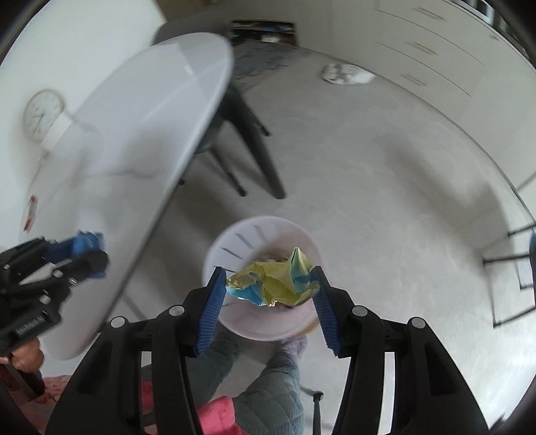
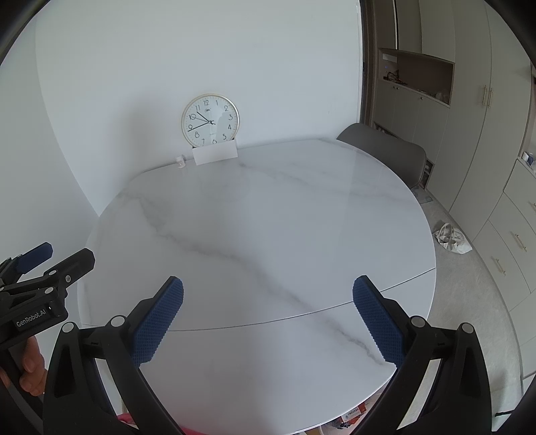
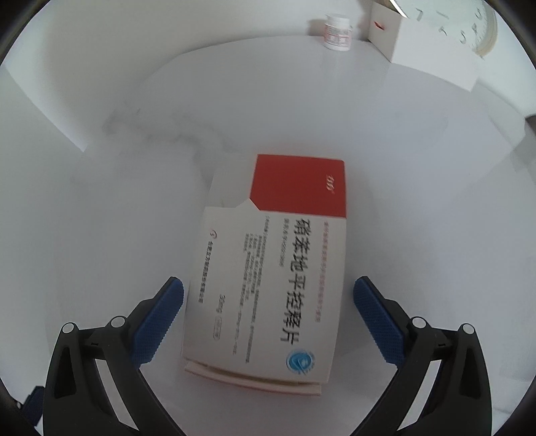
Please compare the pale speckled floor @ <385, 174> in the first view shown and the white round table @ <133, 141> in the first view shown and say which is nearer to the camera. The white round table is closer.
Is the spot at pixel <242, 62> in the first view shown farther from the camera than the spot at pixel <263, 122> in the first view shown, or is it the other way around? It's the spot at pixel <242, 62> in the first view shown.
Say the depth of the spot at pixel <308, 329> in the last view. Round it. Looks like 8cm.
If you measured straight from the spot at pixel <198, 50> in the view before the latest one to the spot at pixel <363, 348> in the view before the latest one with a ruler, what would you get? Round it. Roughly 104cm in a straight line.
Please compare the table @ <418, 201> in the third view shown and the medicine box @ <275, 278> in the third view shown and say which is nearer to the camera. The medicine box.
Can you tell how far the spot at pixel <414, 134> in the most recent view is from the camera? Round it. Roughly 14cm from the viewpoint.
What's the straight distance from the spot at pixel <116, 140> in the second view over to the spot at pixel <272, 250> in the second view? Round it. Straight line: 87cm.
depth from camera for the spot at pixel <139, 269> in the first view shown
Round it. Close to 103cm.
